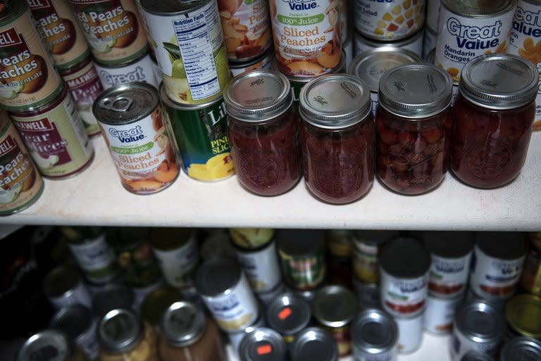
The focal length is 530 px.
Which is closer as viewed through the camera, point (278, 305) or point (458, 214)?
point (458, 214)

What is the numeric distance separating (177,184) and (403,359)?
73cm

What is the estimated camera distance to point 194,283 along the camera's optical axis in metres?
1.19

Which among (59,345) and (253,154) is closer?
(253,154)

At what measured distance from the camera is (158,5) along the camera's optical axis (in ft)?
2.53

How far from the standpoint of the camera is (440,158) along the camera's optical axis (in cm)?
82

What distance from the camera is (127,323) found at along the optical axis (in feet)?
3.91

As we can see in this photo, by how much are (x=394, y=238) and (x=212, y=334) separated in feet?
1.54

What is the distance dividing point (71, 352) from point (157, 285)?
11.2 inches

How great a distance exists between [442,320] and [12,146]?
101 centimetres

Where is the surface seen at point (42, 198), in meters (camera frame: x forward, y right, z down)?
(0.97, -0.42, 0.03)

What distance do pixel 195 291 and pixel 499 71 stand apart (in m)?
0.91

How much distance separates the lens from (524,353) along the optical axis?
3.60ft

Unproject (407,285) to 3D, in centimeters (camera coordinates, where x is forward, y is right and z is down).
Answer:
(112, 29, 22)

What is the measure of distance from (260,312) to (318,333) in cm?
16

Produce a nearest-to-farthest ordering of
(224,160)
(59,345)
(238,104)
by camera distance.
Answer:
(238,104), (224,160), (59,345)

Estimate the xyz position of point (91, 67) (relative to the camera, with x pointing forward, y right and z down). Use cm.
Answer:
(99, -33, -21)

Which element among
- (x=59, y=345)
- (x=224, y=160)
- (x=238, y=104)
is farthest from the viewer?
(x=59, y=345)

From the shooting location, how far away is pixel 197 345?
1176mm

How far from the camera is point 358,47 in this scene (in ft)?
3.22

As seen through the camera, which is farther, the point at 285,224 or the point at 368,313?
the point at 368,313

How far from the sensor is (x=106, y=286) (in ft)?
4.54

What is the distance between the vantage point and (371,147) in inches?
32.3
